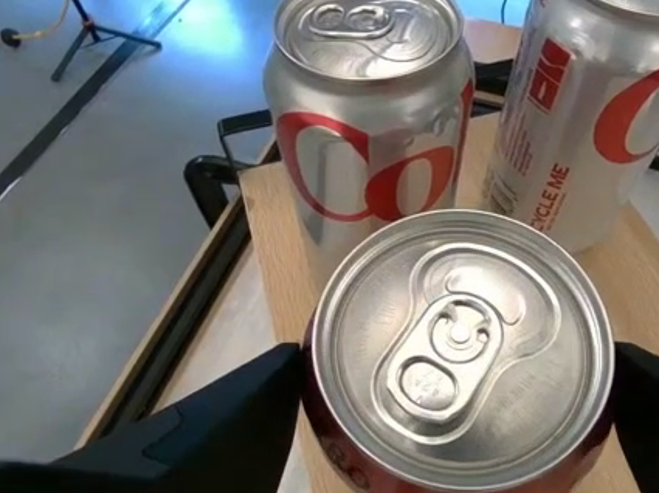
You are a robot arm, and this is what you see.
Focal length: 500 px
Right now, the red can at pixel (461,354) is 0.7 inches from the gripper tips.
